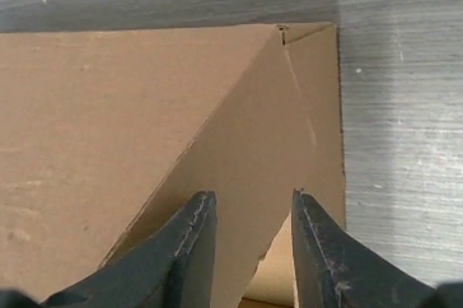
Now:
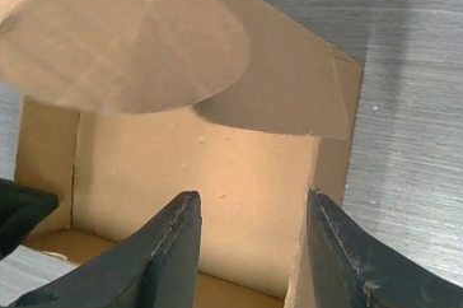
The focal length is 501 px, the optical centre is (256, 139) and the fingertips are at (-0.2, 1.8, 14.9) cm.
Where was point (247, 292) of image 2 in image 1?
out of view
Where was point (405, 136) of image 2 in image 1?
[403, 101]
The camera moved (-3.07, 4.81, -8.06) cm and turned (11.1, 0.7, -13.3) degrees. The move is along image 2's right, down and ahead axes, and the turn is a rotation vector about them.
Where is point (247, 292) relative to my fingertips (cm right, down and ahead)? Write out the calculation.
Match in image 1: out of view, so can't triangulate
Depth by eye ≈ 38.2 cm
Right of the camera = (x - centre x) · depth / focal length = (247 - 256) · 38.2 / 501 = -0.7 cm
Down from the camera = (y - centre y) · depth / focal length = (292 - 139) · 38.2 / 501 = 11.7 cm
Offset = (right, down, depth) - fingertips = (-0.7, 11.7, 38.2) - (-0.2, 1.8, 14.9) = (-0.5, 9.9, 23.3) cm
Between the fingers? no
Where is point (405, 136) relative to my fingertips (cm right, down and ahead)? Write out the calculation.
Match in image 1: (403, 101)
Lens distortion: small
Corrected for the turn = (403, 101) rotated by (-11.1, -0.7, 13.3) degrees = (391, 232)
Disparity in y = 232 - 136 = 96 px
Pixels from centre = 232 - 139 = 93 px
Depth = (focal length · move down - pixels from centre · move ahead) / disparity = (501 · 4.81 - 93 · (-8.06)) / 96 = (2409.81 - (-749.58)) / 96 = 3159.39 / 96 = 32.9 cm
Right of the camera = (x - centre x) · depth / focal length = (405 - 256) · 32.9 / 501 = 9.8 cm
Down from the camera = (y - centre y) · depth / focal length = (136 - 139) · 32.9 / 501 = -0.2 cm
Offset = (right, down, depth) - fingertips = (9.8, -0.2, 32.9) - (-0.2, 1.8, 14.9) = (10.0, -2.0, 18.0) cm
Between the fingers? no
